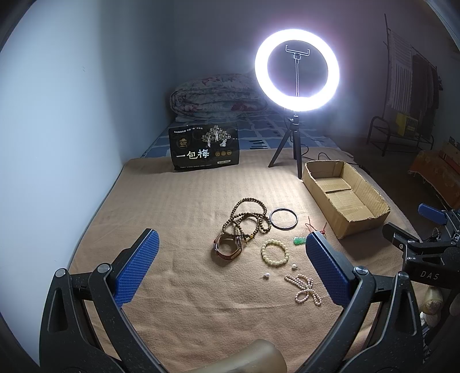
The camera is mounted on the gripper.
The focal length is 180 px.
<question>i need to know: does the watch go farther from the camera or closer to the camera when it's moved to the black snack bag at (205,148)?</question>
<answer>farther</answer>
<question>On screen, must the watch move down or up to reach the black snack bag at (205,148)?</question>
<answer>up</answer>
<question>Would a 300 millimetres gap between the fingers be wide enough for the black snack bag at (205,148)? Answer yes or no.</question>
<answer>Yes.</answer>
